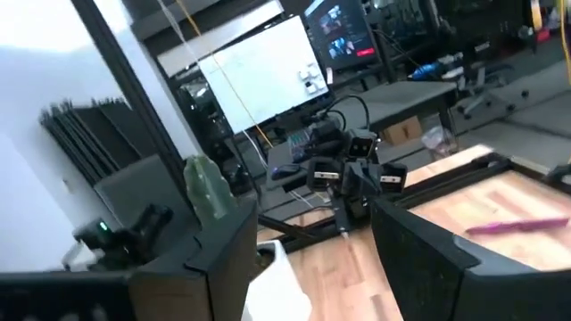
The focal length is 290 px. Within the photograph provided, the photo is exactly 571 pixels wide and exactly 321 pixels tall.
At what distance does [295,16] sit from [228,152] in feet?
5.963

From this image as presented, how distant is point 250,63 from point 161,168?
174.1cm

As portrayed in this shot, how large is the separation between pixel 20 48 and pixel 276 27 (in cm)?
245.1

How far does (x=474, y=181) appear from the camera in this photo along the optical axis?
704 millimetres

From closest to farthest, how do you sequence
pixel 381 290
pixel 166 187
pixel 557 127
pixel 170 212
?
1. pixel 381 290
2. pixel 170 212
3. pixel 166 187
4. pixel 557 127

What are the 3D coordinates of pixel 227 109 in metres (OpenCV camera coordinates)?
(-0.766, -0.620, 3.430)

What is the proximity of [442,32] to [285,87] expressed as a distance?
1889mm

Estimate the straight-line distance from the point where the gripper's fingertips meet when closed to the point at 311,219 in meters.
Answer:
0.770

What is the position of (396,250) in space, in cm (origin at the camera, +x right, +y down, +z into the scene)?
(3.1, 2.6, 8.5)

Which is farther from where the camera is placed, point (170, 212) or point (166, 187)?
point (166, 187)

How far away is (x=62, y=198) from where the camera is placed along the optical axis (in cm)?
259.1

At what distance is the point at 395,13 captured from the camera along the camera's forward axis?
3.223 m

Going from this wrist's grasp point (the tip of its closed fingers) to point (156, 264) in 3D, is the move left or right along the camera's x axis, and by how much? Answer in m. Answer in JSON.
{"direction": "left", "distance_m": 0.039}

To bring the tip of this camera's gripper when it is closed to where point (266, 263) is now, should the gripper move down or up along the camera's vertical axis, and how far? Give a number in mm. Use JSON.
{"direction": "down", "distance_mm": 170}

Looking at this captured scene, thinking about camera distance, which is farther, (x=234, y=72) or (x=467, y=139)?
(x=234, y=72)

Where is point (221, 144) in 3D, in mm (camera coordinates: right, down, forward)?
(-899, -212, 3720)

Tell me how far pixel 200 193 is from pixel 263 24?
3370mm

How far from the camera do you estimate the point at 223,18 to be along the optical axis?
3.353 meters

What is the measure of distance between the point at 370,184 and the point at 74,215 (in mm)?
3061

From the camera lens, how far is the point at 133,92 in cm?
63.1

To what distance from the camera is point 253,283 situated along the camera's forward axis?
46.1cm

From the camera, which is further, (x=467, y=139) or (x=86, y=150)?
(x=467, y=139)

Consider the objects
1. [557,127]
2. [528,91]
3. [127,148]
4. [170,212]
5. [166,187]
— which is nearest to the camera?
[170,212]

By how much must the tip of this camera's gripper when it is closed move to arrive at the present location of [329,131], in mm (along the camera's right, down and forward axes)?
(67, -79, 476)

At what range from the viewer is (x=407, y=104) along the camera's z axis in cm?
109.2

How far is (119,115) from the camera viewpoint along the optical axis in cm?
311.3

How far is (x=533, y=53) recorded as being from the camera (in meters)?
2.129
